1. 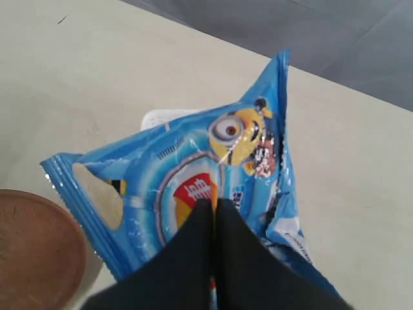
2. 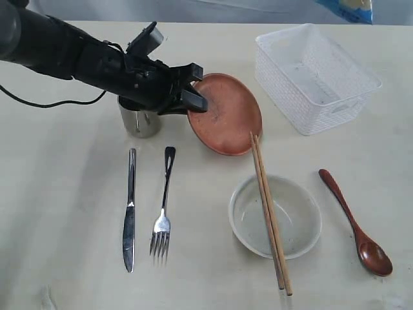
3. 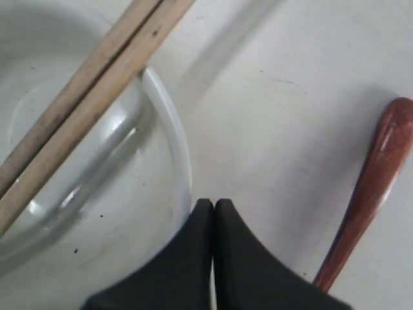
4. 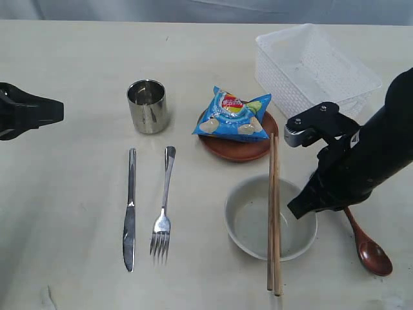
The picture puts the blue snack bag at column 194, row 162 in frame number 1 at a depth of 13.8cm.
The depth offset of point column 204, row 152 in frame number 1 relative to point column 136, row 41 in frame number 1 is -33.4cm.
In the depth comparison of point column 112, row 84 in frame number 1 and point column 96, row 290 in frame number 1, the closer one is point column 96, row 290 in frame number 1.
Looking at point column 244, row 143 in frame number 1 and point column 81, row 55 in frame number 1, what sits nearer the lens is point column 244, row 143 in frame number 1.
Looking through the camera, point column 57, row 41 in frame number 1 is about 45.5cm away.
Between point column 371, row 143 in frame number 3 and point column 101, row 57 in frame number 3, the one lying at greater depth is point column 371, row 143 in frame number 3.
